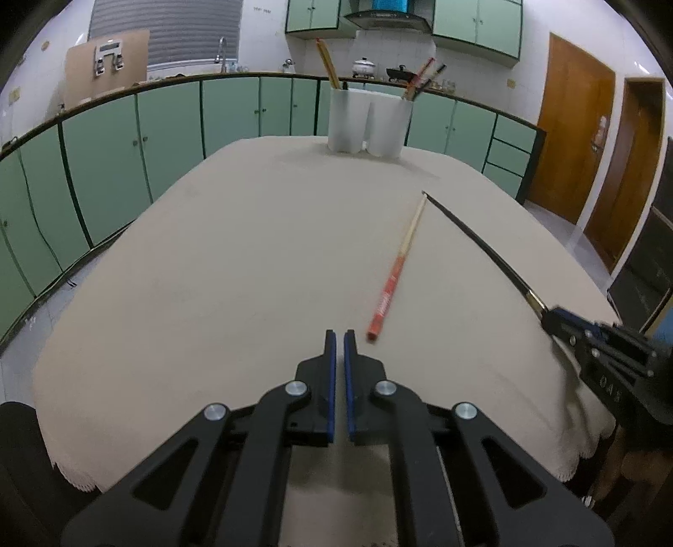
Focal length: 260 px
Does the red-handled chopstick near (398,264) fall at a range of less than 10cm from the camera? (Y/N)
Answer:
N.
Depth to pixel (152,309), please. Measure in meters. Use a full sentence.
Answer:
In this image, the depth of pixel (152,309) is roughly 0.140m.
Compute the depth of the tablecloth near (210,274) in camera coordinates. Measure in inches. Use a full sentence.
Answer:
The range from the camera to the tablecloth near (210,274) is 6.7in.
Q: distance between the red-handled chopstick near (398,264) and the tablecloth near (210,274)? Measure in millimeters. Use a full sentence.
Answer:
The real-world distance between the red-handled chopstick near (398,264) and the tablecloth near (210,274) is approximately 140mm.
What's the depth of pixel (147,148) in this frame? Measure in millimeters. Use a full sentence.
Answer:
In this image, the depth of pixel (147,148) is roughly 975mm.
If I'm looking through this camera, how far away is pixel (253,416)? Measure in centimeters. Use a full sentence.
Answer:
The camera is separated from pixel (253,416) by 6.7cm.
